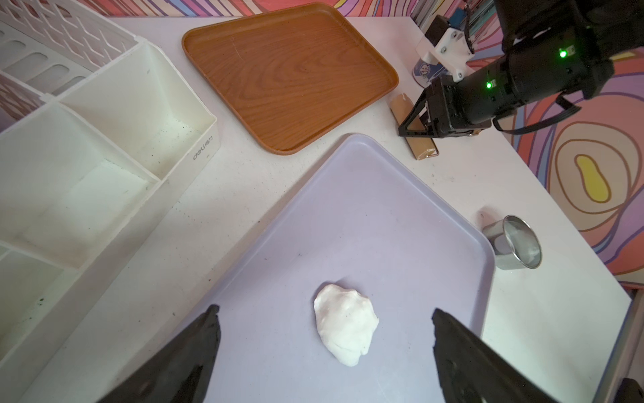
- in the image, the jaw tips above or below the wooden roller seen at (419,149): below
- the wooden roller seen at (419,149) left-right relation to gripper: right
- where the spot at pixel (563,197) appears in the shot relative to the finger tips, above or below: above
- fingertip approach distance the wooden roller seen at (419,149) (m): 0.290
